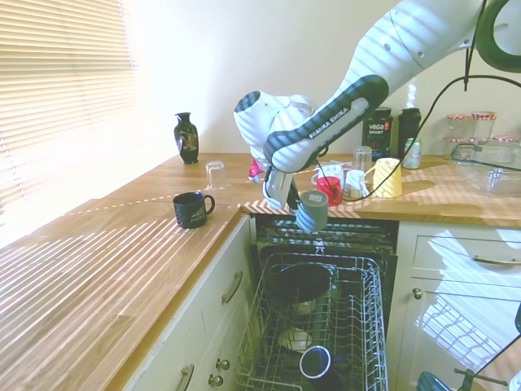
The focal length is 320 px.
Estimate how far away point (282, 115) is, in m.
0.65
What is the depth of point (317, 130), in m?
0.57
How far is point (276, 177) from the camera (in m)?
0.77
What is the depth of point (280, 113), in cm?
66.1
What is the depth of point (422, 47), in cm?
48.1
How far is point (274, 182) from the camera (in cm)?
75.5
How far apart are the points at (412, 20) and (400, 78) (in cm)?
8.3
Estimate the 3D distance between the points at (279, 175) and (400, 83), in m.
0.34
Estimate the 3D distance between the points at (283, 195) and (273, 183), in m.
0.06
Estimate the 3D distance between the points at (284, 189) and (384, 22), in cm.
41.5
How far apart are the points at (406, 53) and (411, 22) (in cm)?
4.1
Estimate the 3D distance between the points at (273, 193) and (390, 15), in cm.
41.1
